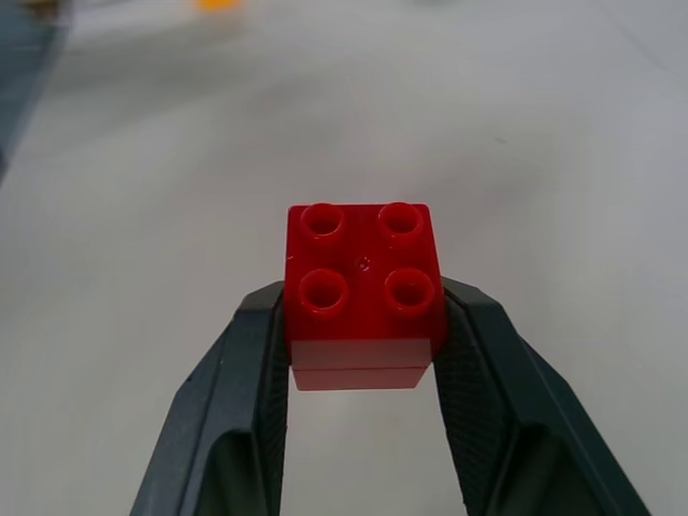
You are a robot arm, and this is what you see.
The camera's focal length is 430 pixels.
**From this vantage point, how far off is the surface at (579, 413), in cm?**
Roughly 6.0 cm.

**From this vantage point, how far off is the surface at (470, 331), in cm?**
Roughly 7.1 cm.

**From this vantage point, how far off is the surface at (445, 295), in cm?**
Roughly 8.4 cm.

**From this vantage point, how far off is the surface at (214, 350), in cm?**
Roughly 6.9 cm.

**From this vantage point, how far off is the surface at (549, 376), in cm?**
Roughly 6.4 cm.

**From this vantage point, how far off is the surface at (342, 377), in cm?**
Roughly 9.7 cm.

